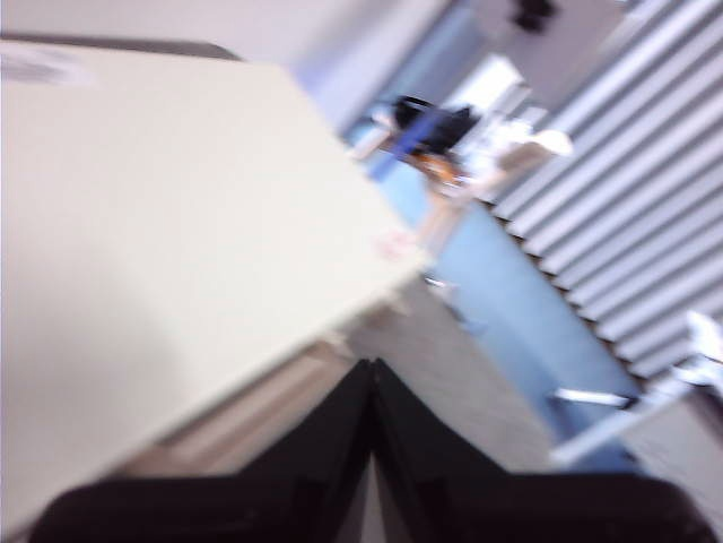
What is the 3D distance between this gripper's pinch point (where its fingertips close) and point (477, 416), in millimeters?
619

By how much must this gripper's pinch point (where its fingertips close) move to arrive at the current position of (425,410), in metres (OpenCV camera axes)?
(0.010, -0.003, -0.022)

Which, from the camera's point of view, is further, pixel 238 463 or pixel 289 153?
pixel 289 153

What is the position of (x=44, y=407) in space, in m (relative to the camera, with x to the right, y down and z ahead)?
(-0.115, 0.048, 0.182)

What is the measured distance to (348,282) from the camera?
328mm

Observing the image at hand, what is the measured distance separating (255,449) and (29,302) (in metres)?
0.113

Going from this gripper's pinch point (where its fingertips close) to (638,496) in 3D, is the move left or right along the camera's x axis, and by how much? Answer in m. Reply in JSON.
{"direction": "right", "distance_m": 0.027}

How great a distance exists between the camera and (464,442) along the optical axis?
0.289 ft

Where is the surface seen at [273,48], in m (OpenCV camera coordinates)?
(-0.167, -0.390, 0.897)

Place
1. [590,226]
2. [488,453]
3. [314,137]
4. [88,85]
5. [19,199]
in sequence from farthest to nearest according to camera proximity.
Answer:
[590,226], [488,453], [314,137], [88,85], [19,199]

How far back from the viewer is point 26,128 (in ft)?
0.789

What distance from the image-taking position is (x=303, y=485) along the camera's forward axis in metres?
0.063

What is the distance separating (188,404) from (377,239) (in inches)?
7.80

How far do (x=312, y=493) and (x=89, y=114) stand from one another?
27.0cm

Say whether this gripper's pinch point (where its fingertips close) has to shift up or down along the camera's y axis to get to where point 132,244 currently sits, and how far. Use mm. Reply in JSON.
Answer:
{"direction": "up", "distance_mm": 43}

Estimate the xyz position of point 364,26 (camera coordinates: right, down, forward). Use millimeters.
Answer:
(-11, -496, 1041)

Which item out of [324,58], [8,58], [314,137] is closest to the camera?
[8,58]

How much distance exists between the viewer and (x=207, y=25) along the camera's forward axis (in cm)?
74.1

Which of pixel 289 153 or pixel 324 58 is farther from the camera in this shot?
pixel 324 58

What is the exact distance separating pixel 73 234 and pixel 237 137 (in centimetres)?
14.0

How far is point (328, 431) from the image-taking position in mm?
92

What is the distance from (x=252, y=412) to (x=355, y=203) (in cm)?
18.6

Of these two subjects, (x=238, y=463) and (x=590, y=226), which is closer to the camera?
(x=238, y=463)

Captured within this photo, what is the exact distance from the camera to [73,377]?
0.637 feet

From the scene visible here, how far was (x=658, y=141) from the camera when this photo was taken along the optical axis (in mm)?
2577

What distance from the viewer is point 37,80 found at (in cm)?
26.0

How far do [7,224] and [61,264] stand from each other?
26 mm
